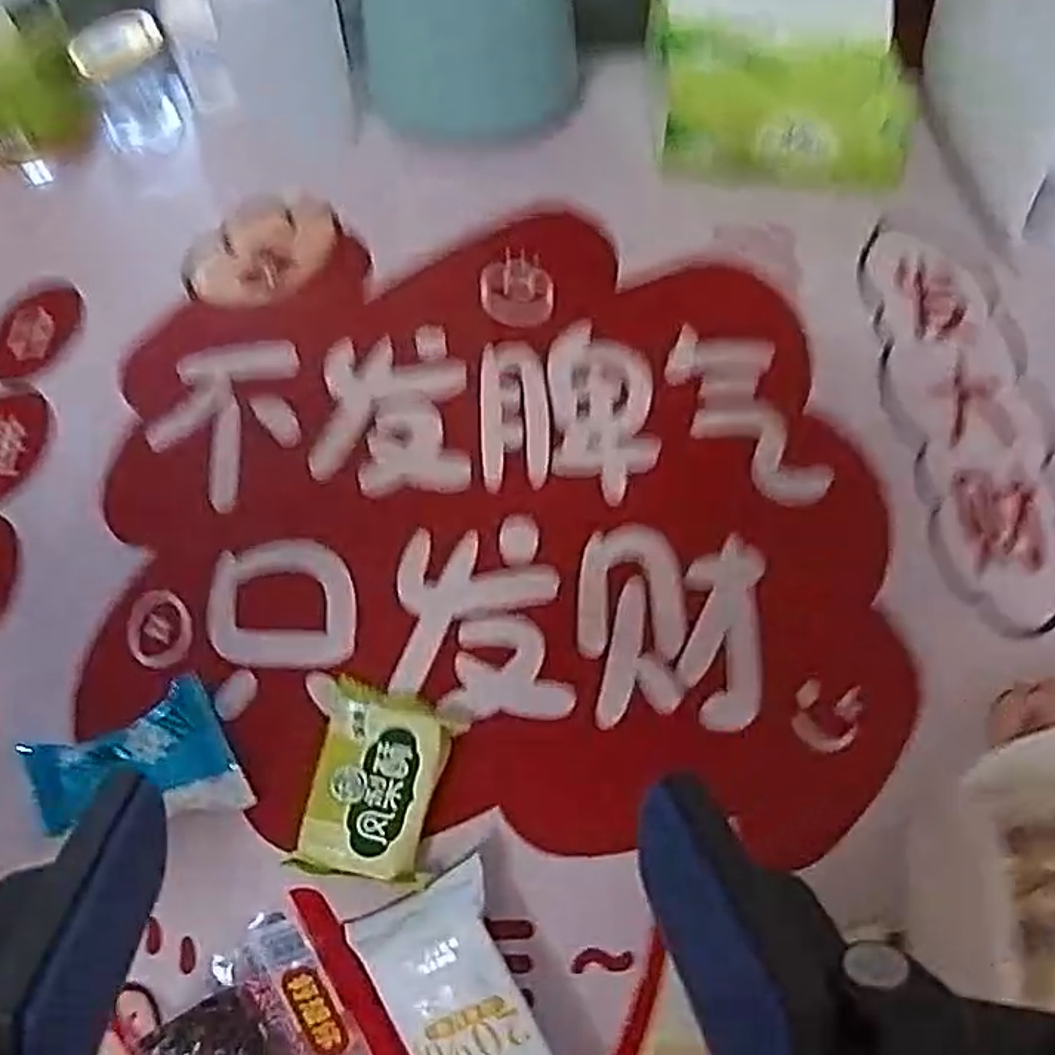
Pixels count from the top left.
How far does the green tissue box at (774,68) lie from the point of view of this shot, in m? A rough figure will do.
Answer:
0.36 m
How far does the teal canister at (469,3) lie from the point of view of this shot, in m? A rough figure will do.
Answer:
0.36 m
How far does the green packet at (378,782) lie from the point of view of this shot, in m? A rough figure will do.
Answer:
0.29 m
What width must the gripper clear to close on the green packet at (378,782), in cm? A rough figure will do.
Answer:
4 cm
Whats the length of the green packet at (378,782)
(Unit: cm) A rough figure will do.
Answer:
6 cm
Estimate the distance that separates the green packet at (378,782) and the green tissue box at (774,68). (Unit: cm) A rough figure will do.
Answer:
36 cm
